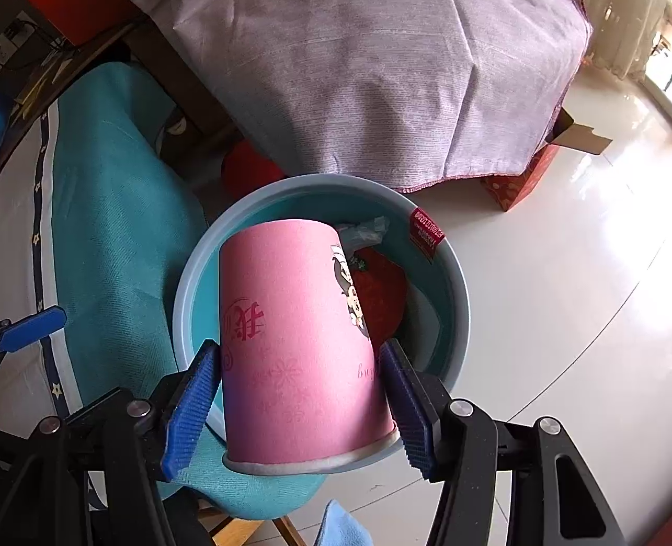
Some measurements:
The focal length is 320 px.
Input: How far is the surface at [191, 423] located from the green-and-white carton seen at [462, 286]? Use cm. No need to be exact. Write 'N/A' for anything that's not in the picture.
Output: N/A
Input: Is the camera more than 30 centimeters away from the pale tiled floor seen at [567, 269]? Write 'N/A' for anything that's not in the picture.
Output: Yes.
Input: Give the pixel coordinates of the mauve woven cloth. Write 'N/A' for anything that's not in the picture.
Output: [374, 59]
